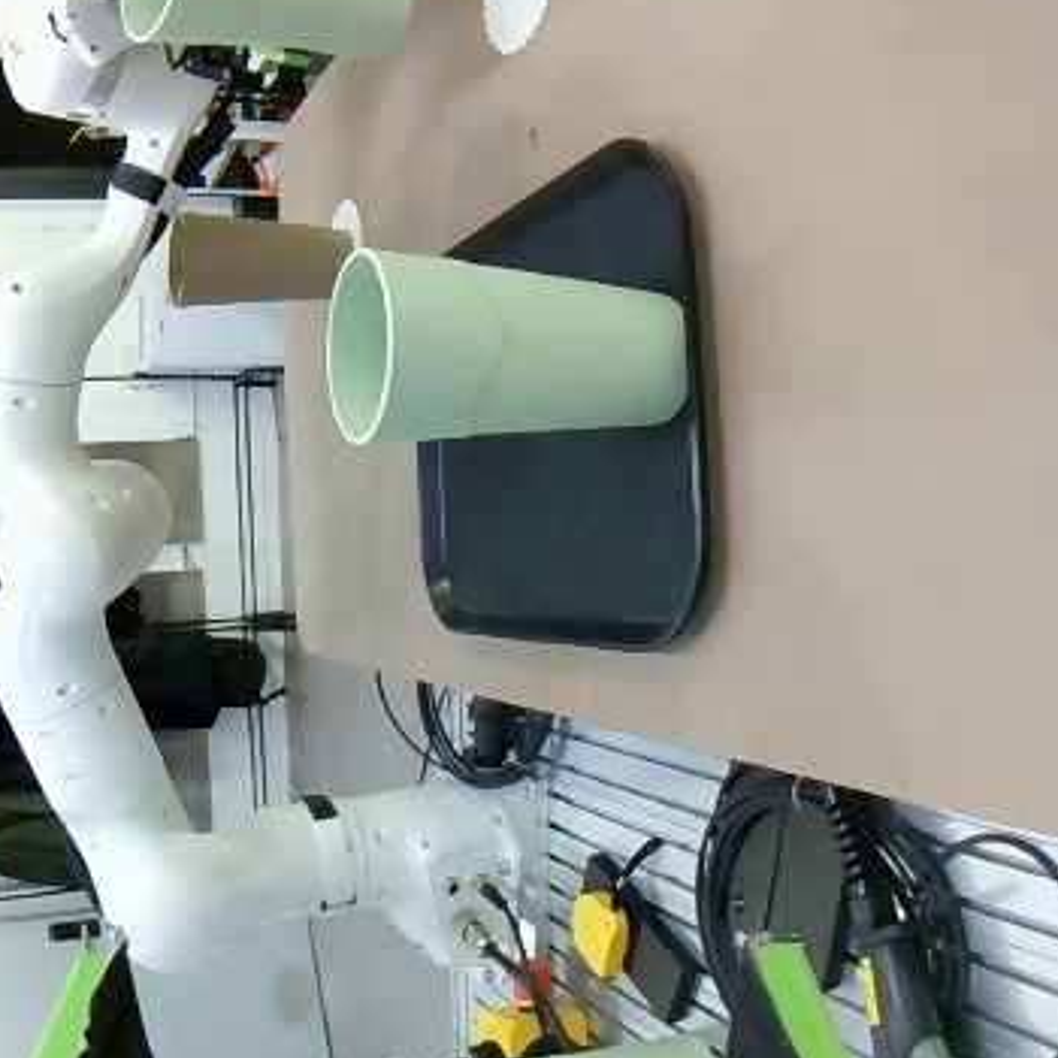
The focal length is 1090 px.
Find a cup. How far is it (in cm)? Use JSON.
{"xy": [442, 349], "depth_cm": 44.0}
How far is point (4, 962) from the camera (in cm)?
403.1
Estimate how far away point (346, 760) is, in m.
3.909
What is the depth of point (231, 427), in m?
4.301
